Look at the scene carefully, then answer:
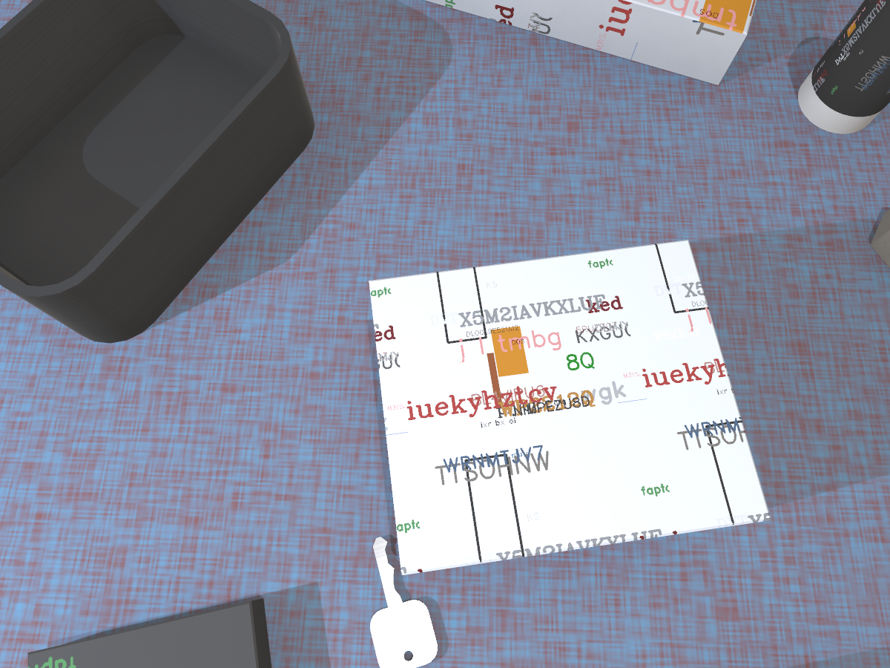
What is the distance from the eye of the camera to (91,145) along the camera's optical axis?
1.186 ft

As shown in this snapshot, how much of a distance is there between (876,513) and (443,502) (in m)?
0.215

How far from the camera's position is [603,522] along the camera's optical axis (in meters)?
0.222

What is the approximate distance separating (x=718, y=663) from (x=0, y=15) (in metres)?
0.528

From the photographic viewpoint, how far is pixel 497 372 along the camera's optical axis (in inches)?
9.43

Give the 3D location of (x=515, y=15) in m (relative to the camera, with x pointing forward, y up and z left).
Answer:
(0.385, 0.189, -0.042)

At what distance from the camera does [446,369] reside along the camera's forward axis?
240mm

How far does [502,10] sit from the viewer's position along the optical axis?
38.5 centimetres

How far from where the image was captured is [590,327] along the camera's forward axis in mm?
245

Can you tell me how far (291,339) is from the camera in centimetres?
32.7

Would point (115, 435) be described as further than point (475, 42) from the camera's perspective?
No

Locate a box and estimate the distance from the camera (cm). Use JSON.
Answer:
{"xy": [557, 407], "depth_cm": 23.5}

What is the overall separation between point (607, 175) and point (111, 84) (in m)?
0.289

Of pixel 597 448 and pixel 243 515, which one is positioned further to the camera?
pixel 243 515

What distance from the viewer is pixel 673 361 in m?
0.241

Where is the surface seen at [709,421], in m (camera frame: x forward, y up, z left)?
(0.233, -0.031, -0.095)

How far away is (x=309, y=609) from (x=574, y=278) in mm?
183

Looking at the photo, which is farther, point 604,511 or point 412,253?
point 412,253
